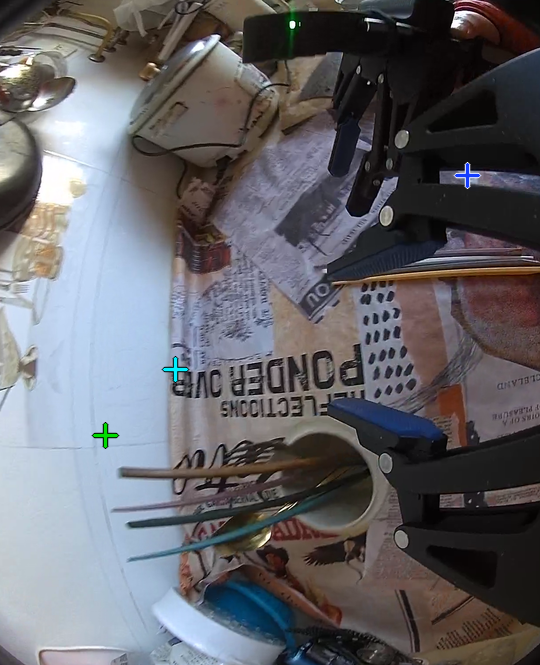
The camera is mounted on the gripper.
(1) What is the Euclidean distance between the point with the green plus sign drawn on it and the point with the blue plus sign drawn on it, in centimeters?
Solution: 54.1 cm
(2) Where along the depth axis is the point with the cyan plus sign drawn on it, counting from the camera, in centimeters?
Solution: 36.8 cm
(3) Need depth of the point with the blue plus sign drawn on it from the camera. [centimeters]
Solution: 20.0 cm
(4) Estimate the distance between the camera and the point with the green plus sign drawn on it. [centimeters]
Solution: 29.2 cm
